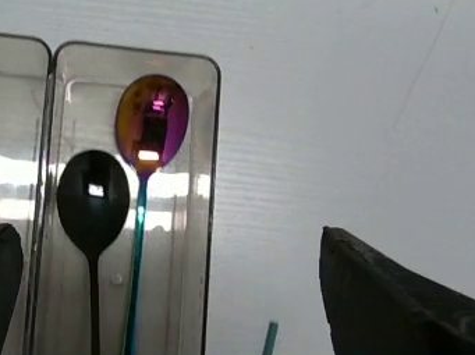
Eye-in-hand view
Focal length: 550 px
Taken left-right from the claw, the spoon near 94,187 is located 4.3 centimetres to the left.
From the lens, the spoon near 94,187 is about 28.0 centimetres away.
